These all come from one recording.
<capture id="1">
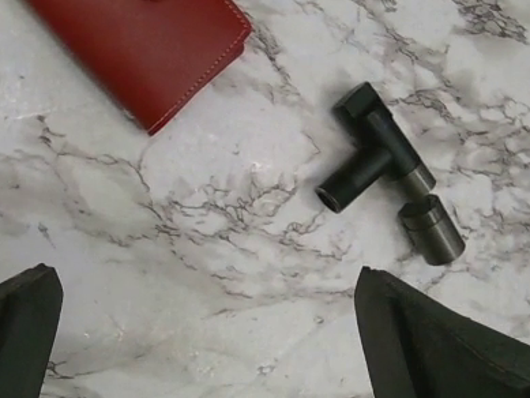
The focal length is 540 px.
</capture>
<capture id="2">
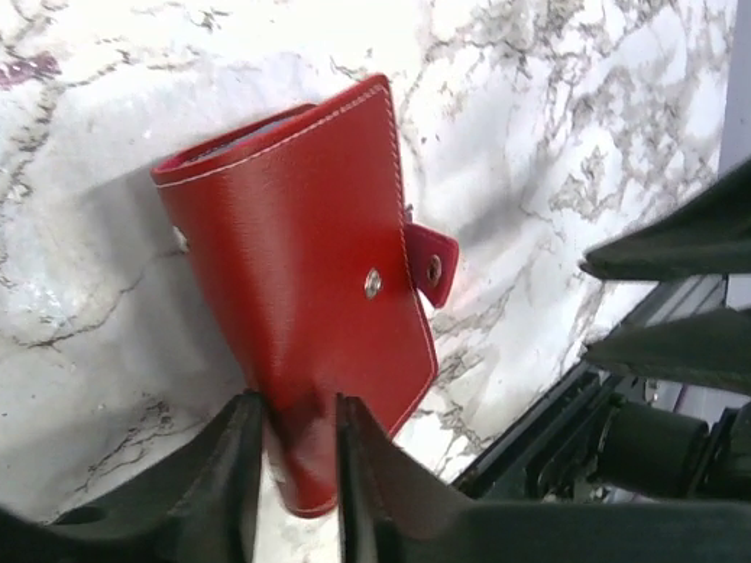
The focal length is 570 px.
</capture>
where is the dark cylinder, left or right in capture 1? Right
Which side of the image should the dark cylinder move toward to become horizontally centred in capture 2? Left
